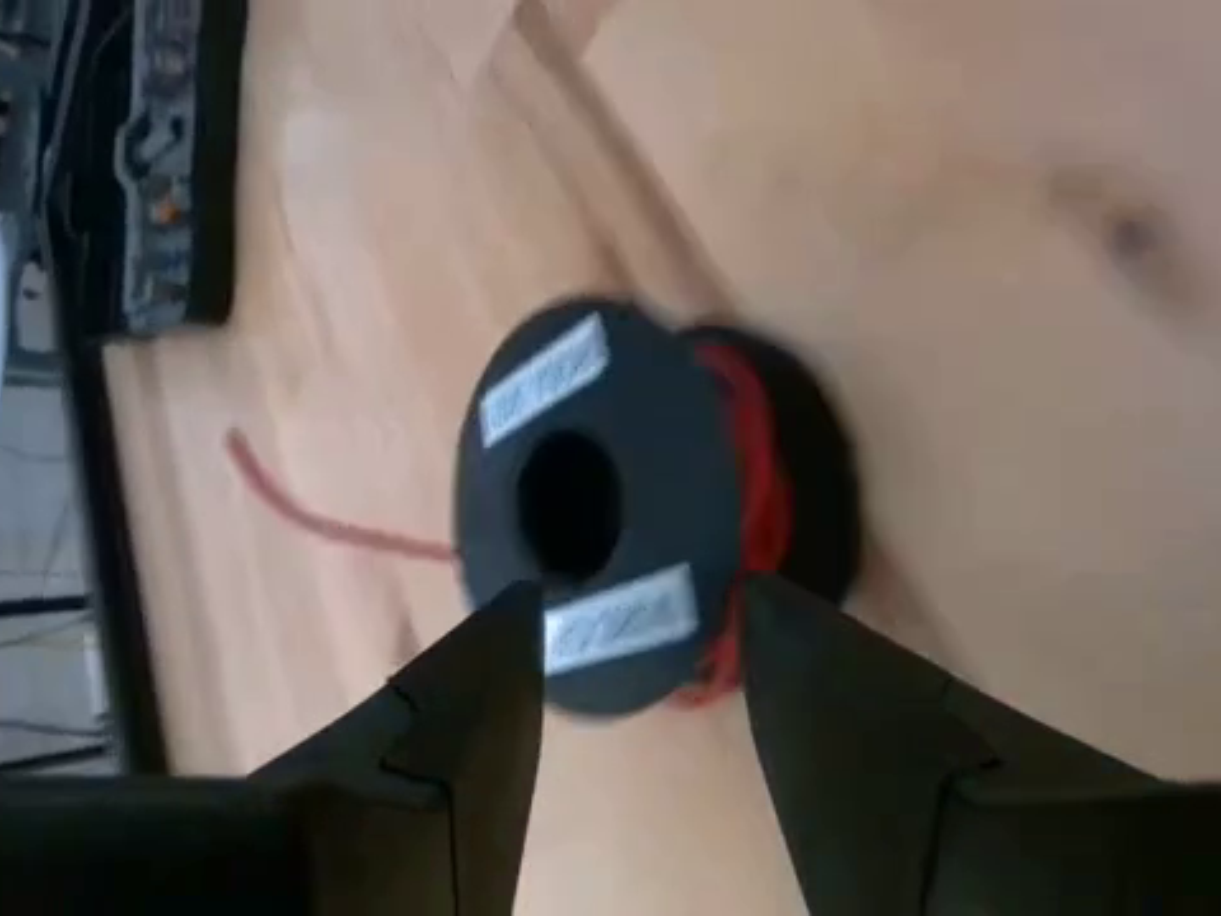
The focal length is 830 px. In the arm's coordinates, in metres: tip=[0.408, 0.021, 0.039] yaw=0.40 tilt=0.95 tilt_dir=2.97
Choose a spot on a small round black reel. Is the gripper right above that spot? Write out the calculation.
Small round black reel: pixel (599, 497)
Spot straight below the gripper: (706, 606)
Offset right in the image ≈ -0.029 m
Offset up in the image ≈ 0.017 m
Image right, in the arm's axes = (cos(yaw), sin(yaw)) = (cos(0.40), sin(0.40)) = (0.921, 0.389)
Image up, in the arm's axes = (-sin(yaw), cos(yaw)) = (-0.389, 0.921)
Move = offset right × image right + offset up × image up = -0.029 × (0.921, 0.389) + 0.017 × (-0.389, 0.921) = (-0.033, 0.004) m
Goal = tip + move = (0.408, 0.021) + (-0.033, 0.004) = (0.375, 0.025) m
Length of the move = √((-0.033)² + 0.004²) = 0.033 m
Lined up (within 0.02 m)? 0.033 ≥ 0.02, so no
